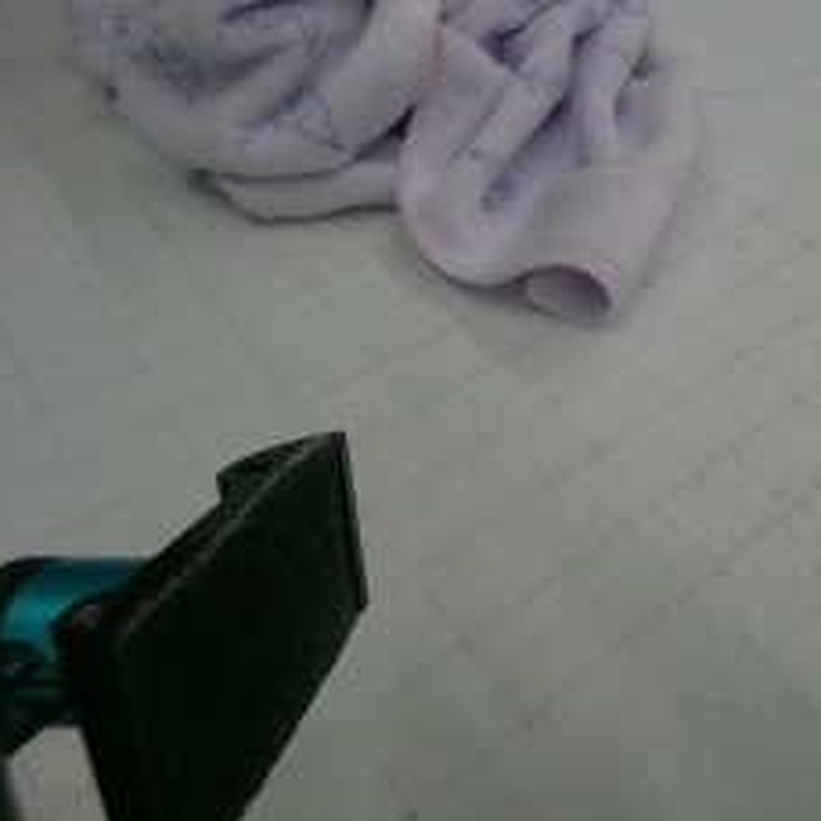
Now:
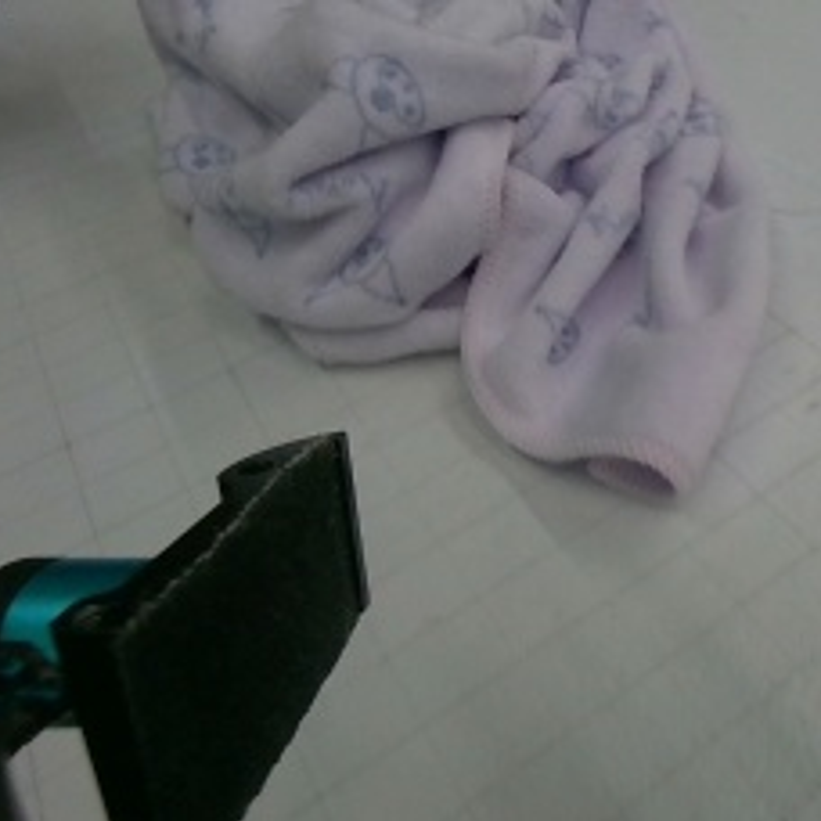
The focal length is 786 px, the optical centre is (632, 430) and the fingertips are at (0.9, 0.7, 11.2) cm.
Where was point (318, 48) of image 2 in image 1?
out of view
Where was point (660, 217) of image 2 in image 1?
[591, 79]
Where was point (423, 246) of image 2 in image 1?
[357, 87]
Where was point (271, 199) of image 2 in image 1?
[202, 32]
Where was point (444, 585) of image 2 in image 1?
[386, 396]
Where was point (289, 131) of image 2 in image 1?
out of view
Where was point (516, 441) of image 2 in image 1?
[454, 271]
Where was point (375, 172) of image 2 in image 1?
[307, 14]
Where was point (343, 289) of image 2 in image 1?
[277, 133]
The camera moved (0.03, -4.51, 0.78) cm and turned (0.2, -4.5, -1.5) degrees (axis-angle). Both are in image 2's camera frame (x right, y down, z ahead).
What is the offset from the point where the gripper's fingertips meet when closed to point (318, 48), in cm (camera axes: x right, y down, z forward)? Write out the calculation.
Same point in image 1: out of view, so can't triangulate
Estimated depth ≈ 20.8 cm
Right of the camera = (x - centre x) * depth / focal length = (318 - 632) * 20.8 / 786 = -8.3 cm
Down from the camera = (y - centre y) * depth / focal length = (48 - 430) * 20.8 / 786 = -10.1 cm
From the fingertips = (right, down, depth) - fingertips = (-8.3, -10.1, 20.8) - (0.9, 0.7, 11.2) = (-9.2, -10.8, 9.6) cm
Between the fingers? no
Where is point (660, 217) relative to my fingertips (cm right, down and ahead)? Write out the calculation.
Same point in image 1: (591, 79)
Lens distortion: small
Corrected for the turn = (591, 79) rotated by (-0.2, 4.5, 1.5) degrees = (662, 82)
Shift in y = 82 - 217 = -135 px
Pixels from centre = 82 - 430 = -348 px
Depth = (focal length * move down - pixels from centre * move ahead) / shift = (786 * (-4.51) - (-348) * 0.78) / (-135) = (-3544.86 - (-271.44)) / (-135) = -3273.42 / (-135) = 24.2 cm
Right of the camera = (x - centre x) * depth / focal length = (660 - 632) * 24.2 / 786 = 0.9 cm
Down from the camera = (y - centre y) * depth / focal length = (217 - 430) * 24.2 / 786 = -6.6 cm
From the fingertips = (right, down, depth) - fingertips = (0.9, -6.6, 24.2) - (0.9, 0.7, 11.2) = (0.0, -7.3, 13.0) cm
Between the fingers? no
